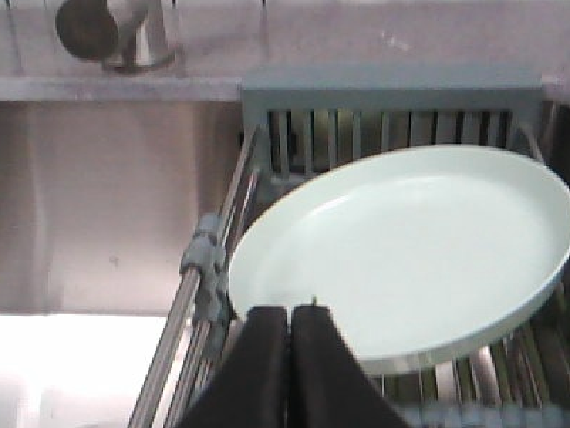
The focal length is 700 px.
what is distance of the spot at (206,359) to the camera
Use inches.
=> 12.9 inches
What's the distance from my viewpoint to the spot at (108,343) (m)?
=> 0.575 metres
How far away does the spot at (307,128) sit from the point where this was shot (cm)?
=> 47.7 centimetres
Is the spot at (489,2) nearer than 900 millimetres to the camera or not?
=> yes
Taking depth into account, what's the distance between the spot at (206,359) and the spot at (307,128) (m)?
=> 0.201 metres
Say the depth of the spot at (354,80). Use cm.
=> 46.6 centimetres
